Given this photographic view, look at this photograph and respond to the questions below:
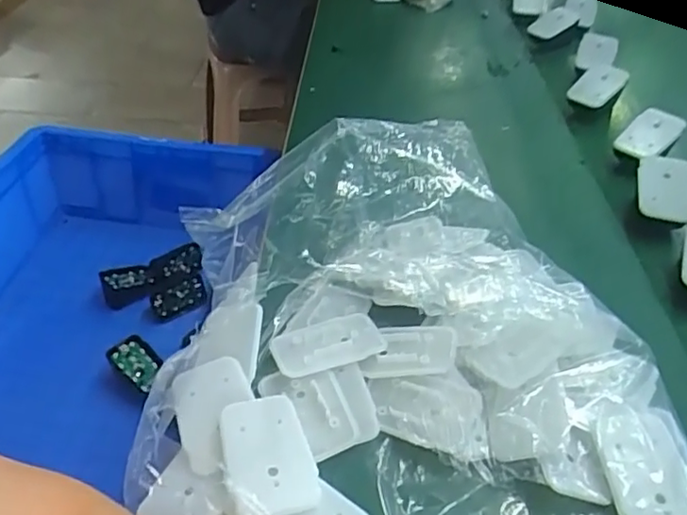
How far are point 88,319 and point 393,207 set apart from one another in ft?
1.52

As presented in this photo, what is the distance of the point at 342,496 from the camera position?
1.039ft

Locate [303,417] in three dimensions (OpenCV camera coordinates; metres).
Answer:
(-0.023, 0.090, 0.348)

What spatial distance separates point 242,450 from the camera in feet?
1.06

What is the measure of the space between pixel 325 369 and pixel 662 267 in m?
0.28

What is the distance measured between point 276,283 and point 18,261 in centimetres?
47.4

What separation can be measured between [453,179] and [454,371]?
13.5 cm

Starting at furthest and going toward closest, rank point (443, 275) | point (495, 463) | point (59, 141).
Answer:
point (59, 141) > point (443, 275) > point (495, 463)

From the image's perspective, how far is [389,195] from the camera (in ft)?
1.36

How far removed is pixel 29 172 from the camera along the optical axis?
0.76m

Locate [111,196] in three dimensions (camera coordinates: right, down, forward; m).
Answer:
(-0.319, -0.084, 0.848)

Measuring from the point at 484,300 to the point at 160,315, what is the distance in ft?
1.58

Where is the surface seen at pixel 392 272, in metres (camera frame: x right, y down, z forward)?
(0.032, 0.010, 0.404)

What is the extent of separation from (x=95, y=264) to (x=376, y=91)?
41.9 centimetres

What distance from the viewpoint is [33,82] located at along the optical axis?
181.1 cm

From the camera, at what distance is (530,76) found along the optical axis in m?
0.70

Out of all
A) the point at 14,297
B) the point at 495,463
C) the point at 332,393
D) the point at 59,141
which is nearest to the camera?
the point at 495,463

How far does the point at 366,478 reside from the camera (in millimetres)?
327

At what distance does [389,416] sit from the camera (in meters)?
0.35

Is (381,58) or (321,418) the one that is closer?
(321,418)

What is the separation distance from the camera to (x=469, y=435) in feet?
1.11

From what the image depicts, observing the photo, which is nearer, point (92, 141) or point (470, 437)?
point (470, 437)

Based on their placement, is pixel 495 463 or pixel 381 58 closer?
pixel 495 463
